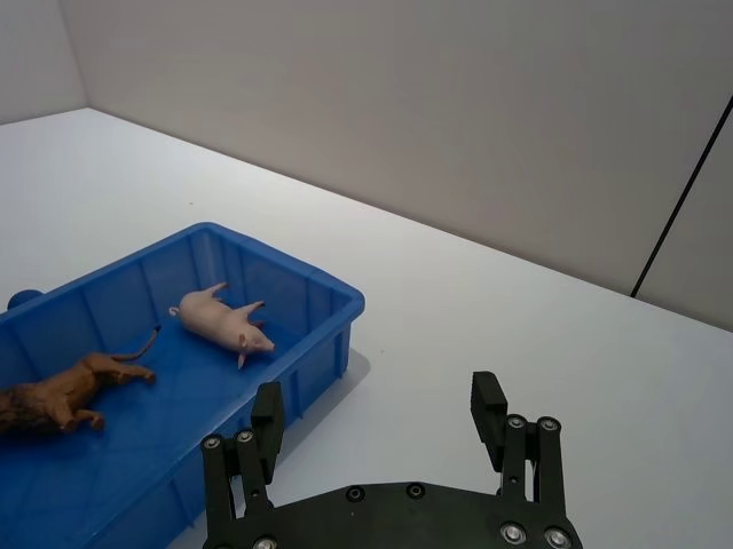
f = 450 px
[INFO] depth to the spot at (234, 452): 14 cm
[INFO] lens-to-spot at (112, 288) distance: 34 cm
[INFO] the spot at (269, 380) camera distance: 26 cm
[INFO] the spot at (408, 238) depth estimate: 53 cm
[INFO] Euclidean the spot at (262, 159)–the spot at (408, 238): 28 cm
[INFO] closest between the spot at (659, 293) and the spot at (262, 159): The spot at (659, 293)
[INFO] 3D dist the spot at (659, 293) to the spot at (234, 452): 46 cm
